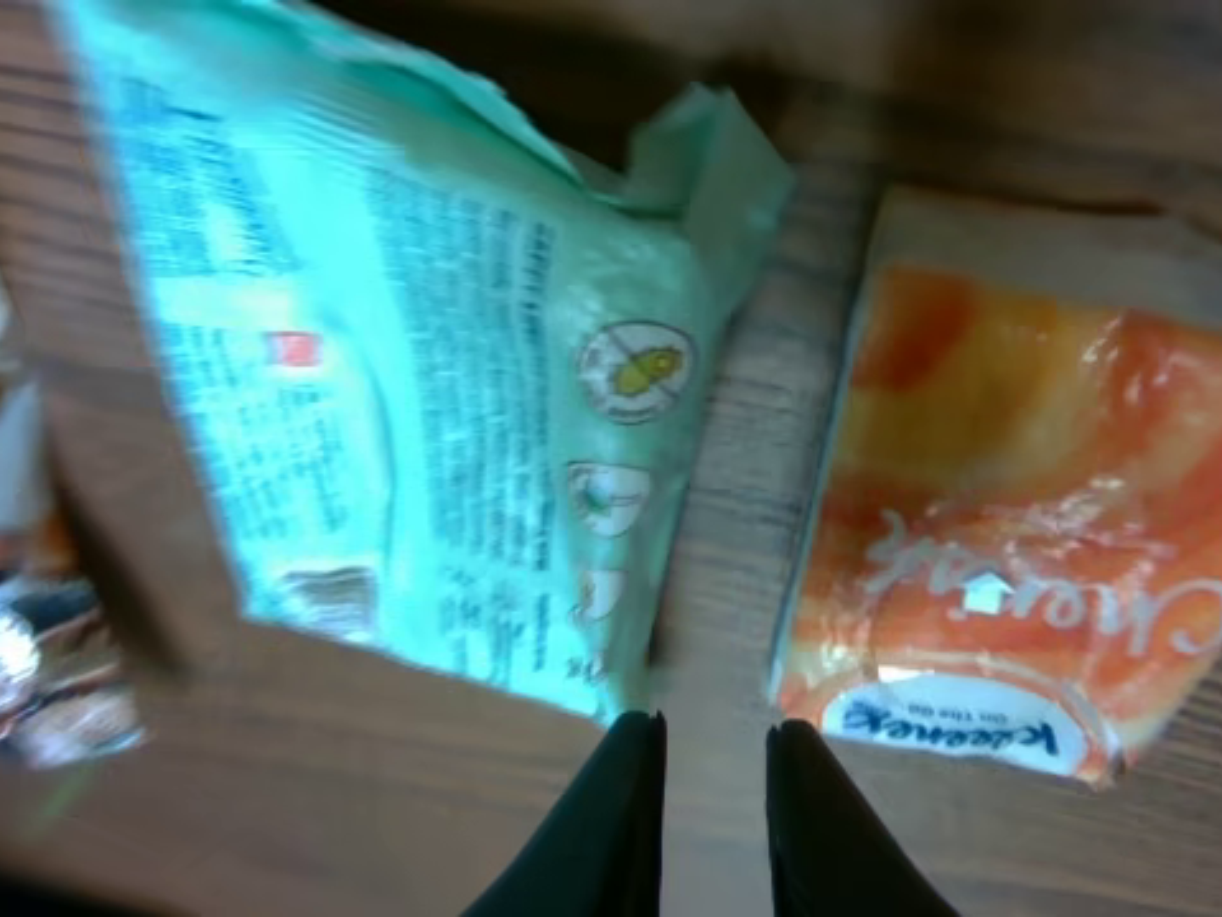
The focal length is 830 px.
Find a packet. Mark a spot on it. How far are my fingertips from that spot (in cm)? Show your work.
Where the fingertips would meet: pixel (722, 758), depth ~ 9.5 cm
Packet: pixel (1106, 444), depth ~ 8.1 cm
Forward = object depth - fingertip depth = 8.1 - 9.5 = -1.4 cm
Right of the fingertips ~ 3.8 cm
Down from the fingertips ~ -3.6 cm
Total distance = sqrt(forward**2 + right**2 + down**2) = sqrt((-1.4)**2 + 3.8**2 + (-3.6)**2) = 5.4 cm
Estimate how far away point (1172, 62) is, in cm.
8.3
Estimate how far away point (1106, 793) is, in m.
0.157
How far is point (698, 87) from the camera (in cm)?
9.4
